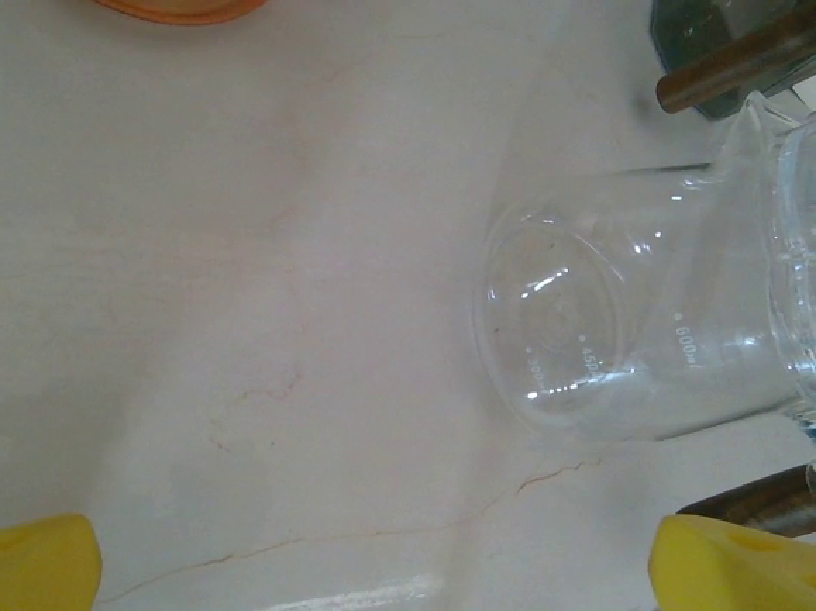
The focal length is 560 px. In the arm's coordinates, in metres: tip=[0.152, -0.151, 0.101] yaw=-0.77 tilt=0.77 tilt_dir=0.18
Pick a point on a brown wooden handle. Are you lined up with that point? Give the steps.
Brown wooden handle: pixel (785, 41)
Spot straight below the gripper: (232, 490)
Offset right in the image ≈ 0.211 m
Offset up in the image ≈ 0.177 m
Image right, in the arm's axes = (cos(yaw), sin(yaw)) = (cos(-0.77), sin(-0.77)) = (0.718, -0.696)
Image up, in the arm's axes = (-sin(yaw), cos(yaw)) = (0.696, 0.718)
Move = offset right × image right + offset up × image up = 0.211 × (0.718, -0.696) + 0.177 × (0.696, 0.718) = (0.275, -0.020) m
Target = tip + move = (0.152, -0.151) + (0.275, -0.020) = (0.427, -0.171) m
Distance to move = √(0.275² + (-0.020)²) = 0.276 m
Lined up (within 0.02 m)? 0.276 ≥ 0.02, so no
